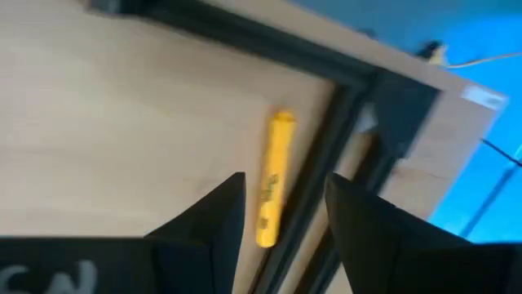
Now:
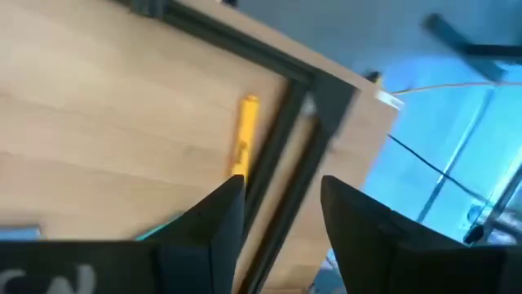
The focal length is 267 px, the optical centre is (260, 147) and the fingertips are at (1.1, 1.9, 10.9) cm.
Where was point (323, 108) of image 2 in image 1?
[387, 120]
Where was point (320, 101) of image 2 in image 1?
[382, 112]
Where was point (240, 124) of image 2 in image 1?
[268, 150]
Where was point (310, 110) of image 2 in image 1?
[368, 124]
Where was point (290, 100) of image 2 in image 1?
[338, 112]
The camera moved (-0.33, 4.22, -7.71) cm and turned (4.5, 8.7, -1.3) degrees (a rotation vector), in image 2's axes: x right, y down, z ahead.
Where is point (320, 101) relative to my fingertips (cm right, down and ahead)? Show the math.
In image 1: (382, 112)
Lens distortion: small
Without the rotation = (382, 112) rotated by (-4.5, -8.7, 1.3) degrees = (336, 137)
Shift in y = 137 - 101 = 36 px
Pixels from centre = 137 - 147 = -10 px
Depth = (focal length * move down - pixels from centre * move ahead) / shift = (267 * 4.22 - (-10) * (-7.71)) / 36 = (1126.74 - 77.1) / 36 = 1049.64 / 36 = 29.2 cm
Right of the camera = (x - centre x) * depth / focal length = (320 - 260) * 29.2 / 267 = 6.6 cm
Down from the camera = (y - centre y) * depth / focal length = (101 - 147) * 29.2 / 267 = -5.0 cm
Offset = (right, down, depth) - fingertips = (6.6, -5.0, 29.2) - (1.1, 1.9, 10.9) = (5.5, -6.9, 18.3) cm
Would the fingertips close on that exact spot? no
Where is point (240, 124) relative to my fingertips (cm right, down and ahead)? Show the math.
In image 1: (268, 150)
Lens distortion: small
Without the rotation = (268, 150) rotated by (-4.5, -8.7, 1.3) degrees = (227, 171)
Shift in y = 171 - 124 = 47 px
Pixels from centre = 171 - 147 = 24 px
Depth = (focal length * move down - pixels from centre * move ahead) / shift = (267 * 4.22 - 24 * (-7.71)) / 47 = (1126.74 - (-185.04)) / 47 = 1311.78 / 47 = 27.9 cm
Right of the camera = (x - centre x) * depth / focal length = (240 - 260) * 27.9 / 267 = -2.1 cm
Down from the camera = (y - centre y) * depth / focal length = (124 - 147) * 27.9 / 267 = -2.4 cm
Offset = (right, down, depth) - fingertips = (-2.1, -2.4, 27.9) - (1.1, 1.9, 10.9) = (-3.2, -4.3, 17.0) cm
Would the fingertips close on that exact spot? no
